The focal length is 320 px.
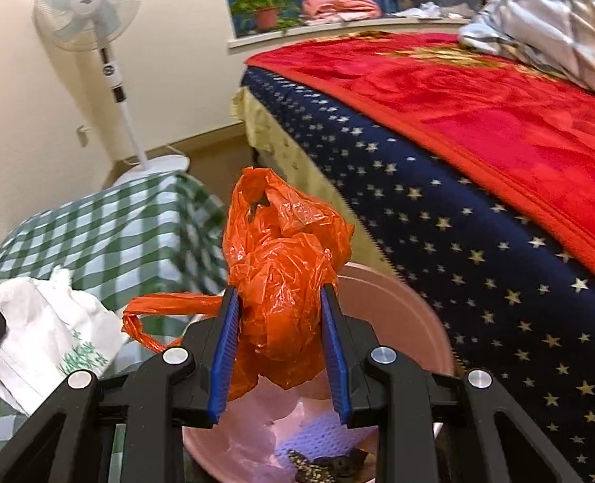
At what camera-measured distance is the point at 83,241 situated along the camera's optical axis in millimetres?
455

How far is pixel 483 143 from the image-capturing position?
22.9cm

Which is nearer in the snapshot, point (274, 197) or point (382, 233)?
point (274, 197)

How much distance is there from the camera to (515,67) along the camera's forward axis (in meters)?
0.46

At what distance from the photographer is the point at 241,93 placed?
1.07m

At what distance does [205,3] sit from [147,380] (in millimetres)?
1625

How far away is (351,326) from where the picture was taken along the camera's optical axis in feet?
0.32

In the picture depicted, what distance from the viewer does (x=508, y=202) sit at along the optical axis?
0.18m

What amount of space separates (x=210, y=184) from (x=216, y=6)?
872 mm

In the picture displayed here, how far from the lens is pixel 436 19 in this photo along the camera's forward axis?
4.917ft

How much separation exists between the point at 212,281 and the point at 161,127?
1246 millimetres

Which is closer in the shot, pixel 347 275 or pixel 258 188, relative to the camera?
pixel 258 188

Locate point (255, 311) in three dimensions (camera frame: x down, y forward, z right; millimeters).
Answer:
(24, 110, -14)

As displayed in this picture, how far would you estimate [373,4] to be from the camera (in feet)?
4.59

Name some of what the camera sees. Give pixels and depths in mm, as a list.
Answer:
- pink bin [405, 320]: 312 mm

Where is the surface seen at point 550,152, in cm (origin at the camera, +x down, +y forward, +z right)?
(-6.6, 19.5, 20.6)

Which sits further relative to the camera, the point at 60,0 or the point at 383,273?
the point at 60,0

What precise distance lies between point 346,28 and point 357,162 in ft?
4.90
